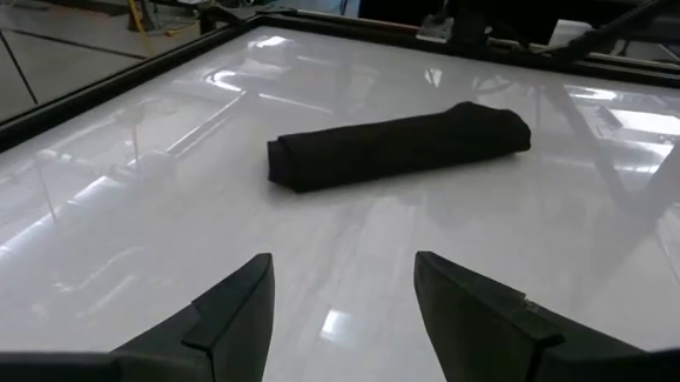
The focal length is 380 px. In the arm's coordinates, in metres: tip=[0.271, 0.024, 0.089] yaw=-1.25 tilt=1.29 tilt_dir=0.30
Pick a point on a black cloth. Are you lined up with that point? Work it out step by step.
Black cloth: at (336, 156)
Going straight down, the gripper lands: below the picture
Offset right in the picture ~ 0.021 m
Offset up in the picture ~ 0.218 m
Picture right, in the arm's axes = (cos(yaw), sin(yaw)) = (cos(-1.25), sin(-1.25)) = (0.315, -0.949)
Picture up, in the arm's axes = (-sin(yaw), cos(yaw)) = (0.949, 0.315)
Move = offset right * picture right + offset up * picture up = 0.021 * (0.315, -0.949) + 0.218 * (0.949, 0.315) = (0.213, 0.049) m
Goal = tip + move = (0.271, 0.024) + (0.213, 0.049) = (0.484, 0.073) m
Distance to move = sqrt(0.213**2 + 0.049**2) = 0.219 m
Lined up (within 0.02 m)? 0.219 >= 0.02, so no
